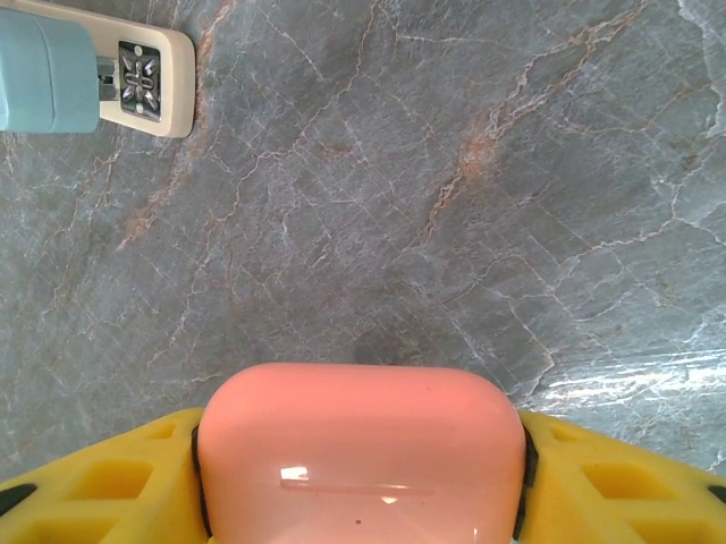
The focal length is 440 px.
Q: What's the distance to pixel (372, 71) from the camera position?
A: 14.6 cm.
Q: I'm trying to figure out how much farther back pixel (251, 274) is than pixel (573, 175). Any idea?
A: 6.3 cm.
Q: am i right that pixel (312, 428) is further from camera than pixel (641, 445)
A: No.
Q: Give the 3D distance separating pixel (372, 71) and pixel (641, 445).
A: 15.6 cm.
